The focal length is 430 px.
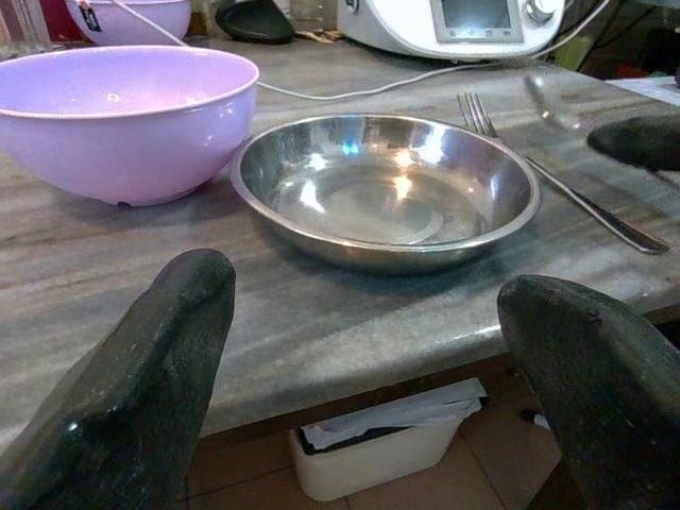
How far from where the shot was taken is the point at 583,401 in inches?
2.84

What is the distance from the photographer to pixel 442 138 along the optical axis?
267 millimetres

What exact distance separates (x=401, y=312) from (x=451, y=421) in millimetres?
636

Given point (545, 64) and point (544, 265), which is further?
point (545, 64)

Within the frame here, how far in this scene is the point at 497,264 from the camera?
205mm

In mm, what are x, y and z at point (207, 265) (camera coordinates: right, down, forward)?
(-28, 3, 89)

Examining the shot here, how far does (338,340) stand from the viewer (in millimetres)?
164

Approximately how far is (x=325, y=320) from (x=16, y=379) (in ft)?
0.351

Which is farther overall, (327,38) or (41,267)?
(327,38)

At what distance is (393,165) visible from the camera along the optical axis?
267 millimetres

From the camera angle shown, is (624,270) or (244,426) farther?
(624,270)

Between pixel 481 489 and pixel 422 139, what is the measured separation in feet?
2.618

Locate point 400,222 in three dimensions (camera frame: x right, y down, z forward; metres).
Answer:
(0.030, -0.016, 0.233)

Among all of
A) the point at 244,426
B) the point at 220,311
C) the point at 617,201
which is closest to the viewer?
the point at 220,311

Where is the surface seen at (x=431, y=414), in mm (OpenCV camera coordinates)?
(143, 264, 698)

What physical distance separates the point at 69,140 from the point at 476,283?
18.5 centimetres

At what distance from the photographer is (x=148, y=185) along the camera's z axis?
21.1 centimetres

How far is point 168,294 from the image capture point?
0.075m

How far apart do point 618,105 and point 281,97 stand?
33.8 cm

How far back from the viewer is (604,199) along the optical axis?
264 millimetres

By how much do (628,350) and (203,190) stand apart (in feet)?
0.747

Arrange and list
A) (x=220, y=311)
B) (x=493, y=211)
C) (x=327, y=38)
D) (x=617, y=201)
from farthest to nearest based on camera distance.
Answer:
(x=327, y=38)
(x=617, y=201)
(x=493, y=211)
(x=220, y=311)

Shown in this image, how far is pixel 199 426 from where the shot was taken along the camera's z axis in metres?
0.082
